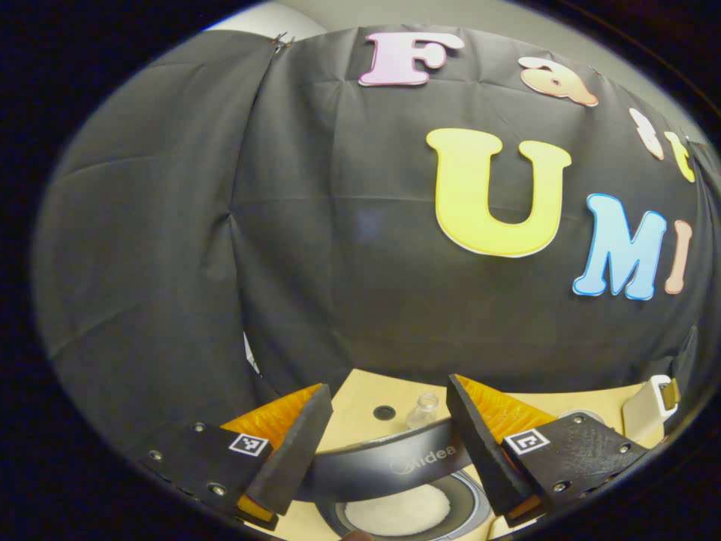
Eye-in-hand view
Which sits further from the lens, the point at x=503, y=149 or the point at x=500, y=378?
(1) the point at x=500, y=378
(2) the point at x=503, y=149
1
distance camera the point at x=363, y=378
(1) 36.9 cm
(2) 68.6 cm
2
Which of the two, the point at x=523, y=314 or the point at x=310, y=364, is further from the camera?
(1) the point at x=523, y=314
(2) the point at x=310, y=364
2
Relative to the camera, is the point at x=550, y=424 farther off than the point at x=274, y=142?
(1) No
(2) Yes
1
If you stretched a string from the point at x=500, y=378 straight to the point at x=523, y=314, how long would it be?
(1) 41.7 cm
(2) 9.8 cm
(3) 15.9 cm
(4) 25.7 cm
4
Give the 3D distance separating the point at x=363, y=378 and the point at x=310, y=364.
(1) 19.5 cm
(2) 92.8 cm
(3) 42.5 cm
1
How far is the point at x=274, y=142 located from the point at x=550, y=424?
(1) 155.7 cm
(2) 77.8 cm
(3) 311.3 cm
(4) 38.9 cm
2
